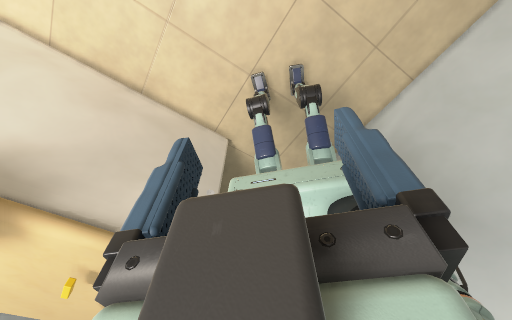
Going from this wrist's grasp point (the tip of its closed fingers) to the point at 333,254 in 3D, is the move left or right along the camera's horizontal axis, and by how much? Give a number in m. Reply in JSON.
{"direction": "right", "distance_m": 0.016}

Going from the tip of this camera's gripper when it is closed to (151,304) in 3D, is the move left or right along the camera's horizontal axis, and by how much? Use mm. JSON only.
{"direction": "left", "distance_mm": 23}

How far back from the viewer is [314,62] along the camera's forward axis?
1.18 metres

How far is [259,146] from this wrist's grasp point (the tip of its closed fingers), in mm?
629

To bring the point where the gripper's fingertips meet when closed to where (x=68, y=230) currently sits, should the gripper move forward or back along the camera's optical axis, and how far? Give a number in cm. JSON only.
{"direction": "forward", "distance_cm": 46.6}

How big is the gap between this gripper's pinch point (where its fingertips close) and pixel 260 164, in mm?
624

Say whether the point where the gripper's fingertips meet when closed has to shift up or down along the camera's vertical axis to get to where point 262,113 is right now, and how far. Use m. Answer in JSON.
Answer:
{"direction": "up", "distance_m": 0.157}

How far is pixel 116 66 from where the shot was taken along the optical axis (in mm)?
1194

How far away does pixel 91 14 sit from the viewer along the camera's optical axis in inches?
41.50

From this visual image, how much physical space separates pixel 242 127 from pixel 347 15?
0.77m

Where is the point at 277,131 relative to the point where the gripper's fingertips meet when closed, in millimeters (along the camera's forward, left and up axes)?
(1272, -128, 163)

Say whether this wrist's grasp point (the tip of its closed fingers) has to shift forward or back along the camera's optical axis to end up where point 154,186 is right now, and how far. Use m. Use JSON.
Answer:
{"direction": "back", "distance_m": 0.039}

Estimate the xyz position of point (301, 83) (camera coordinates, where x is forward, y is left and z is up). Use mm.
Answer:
(1176, -231, 389)

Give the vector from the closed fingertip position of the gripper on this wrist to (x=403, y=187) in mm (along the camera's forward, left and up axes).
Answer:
(-73, -50, -23)

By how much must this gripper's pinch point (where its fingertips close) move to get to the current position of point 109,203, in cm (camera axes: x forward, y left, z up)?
(60.4, 48.7, -15.6)

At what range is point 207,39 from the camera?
1116 mm

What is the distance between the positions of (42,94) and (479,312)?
1363 mm

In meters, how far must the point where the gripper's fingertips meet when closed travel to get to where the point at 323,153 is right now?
0.63

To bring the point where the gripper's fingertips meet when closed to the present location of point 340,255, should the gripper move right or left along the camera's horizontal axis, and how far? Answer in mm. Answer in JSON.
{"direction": "right", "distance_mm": 18}

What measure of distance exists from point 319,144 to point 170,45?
0.89m
